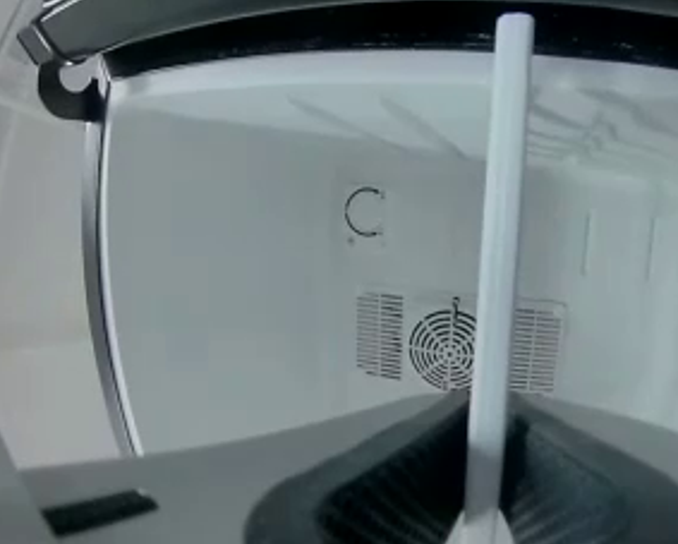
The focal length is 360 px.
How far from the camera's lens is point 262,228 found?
305 mm

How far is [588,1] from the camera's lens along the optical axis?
0.057m

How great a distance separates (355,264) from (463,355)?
0.136 meters

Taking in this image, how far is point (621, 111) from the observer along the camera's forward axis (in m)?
0.093

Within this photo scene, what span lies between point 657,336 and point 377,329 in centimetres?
27.3

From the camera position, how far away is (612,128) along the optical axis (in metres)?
0.112

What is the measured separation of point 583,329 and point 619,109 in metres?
0.247

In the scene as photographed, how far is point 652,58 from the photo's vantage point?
6.6 centimetres

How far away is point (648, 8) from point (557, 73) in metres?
0.036

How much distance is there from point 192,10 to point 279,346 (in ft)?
0.889

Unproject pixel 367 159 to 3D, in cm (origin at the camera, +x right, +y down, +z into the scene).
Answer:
(2.3, -10.5, 33.6)

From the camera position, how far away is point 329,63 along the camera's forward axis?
4.65 inches

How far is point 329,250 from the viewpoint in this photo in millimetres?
373

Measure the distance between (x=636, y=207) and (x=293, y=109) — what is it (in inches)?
10.99

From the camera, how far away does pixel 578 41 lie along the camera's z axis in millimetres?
77

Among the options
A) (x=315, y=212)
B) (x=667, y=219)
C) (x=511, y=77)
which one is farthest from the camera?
(x=315, y=212)

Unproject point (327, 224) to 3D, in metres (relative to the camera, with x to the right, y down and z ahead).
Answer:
(-0.013, -0.046, 0.366)

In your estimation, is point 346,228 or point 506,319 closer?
point 506,319

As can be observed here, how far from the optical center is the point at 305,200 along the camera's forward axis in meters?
0.341

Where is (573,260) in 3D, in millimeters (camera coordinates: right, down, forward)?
(200, -6, 268)

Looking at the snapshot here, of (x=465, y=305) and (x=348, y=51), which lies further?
(x=465, y=305)

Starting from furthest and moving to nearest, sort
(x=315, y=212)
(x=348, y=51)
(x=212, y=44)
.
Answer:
(x=315, y=212), (x=212, y=44), (x=348, y=51)

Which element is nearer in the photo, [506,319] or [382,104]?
[506,319]
